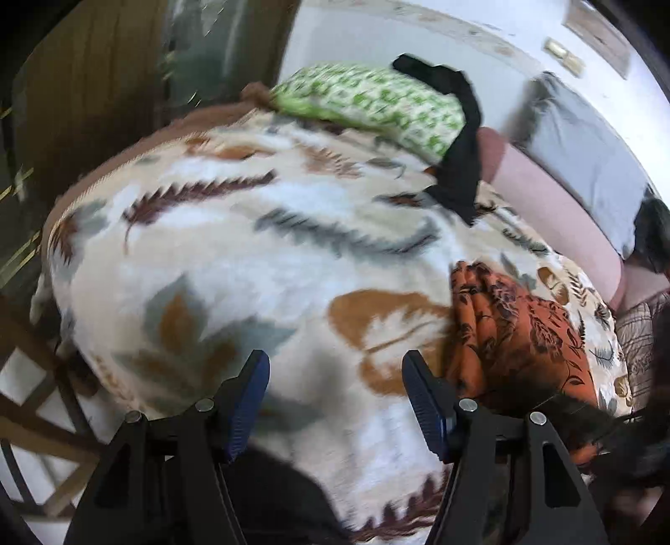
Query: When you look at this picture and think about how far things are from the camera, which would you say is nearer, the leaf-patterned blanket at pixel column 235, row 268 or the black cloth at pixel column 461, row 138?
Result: the leaf-patterned blanket
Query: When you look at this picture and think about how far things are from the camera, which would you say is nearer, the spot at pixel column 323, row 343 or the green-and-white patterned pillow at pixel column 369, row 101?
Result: the spot at pixel column 323, row 343
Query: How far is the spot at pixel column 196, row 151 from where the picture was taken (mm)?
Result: about 322 mm
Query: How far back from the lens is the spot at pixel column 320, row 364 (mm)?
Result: about 182 mm
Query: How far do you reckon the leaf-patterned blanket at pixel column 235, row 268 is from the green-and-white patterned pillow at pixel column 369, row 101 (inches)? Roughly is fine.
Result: about 19 in
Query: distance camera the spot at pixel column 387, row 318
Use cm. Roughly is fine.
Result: about 23 cm
